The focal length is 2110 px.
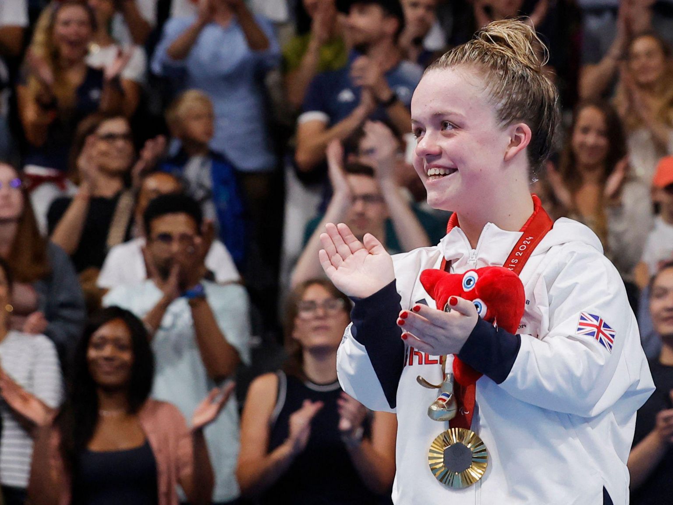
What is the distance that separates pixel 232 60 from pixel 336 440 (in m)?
4.45

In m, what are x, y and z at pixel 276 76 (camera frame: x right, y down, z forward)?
(-0.40, -1.16, 13.97)

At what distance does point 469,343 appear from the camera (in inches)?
149

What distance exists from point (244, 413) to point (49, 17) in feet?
15.3

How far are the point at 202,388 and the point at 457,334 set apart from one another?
7082 millimetres

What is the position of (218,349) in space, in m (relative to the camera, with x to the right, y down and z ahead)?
(-0.60, 0.50, 10.80)

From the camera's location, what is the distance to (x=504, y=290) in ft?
12.9

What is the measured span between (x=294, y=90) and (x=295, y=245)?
1606mm

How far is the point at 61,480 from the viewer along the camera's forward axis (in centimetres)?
977

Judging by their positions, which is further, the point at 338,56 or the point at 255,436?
the point at 338,56

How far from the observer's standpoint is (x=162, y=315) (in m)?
10.9

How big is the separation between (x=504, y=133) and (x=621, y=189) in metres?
7.98

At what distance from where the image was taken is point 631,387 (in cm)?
427

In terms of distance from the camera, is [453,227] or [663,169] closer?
[453,227]

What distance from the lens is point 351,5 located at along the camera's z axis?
13.3 m

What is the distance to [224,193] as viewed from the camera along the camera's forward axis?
12850 mm

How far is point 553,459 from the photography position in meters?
4.06

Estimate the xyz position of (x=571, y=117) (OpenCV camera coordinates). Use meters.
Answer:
(1.50, -0.86, 13.50)

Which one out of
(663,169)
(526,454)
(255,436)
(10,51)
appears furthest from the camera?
(10,51)

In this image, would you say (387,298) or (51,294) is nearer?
(387,298)

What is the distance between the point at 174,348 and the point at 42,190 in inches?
105

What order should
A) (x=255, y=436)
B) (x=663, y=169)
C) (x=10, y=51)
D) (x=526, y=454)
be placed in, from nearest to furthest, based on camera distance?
(x=526, y=454) < (x=255, y=436) < (x=663, y=169) < (x=10, y=51)

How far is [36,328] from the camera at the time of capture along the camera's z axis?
35.2 ft
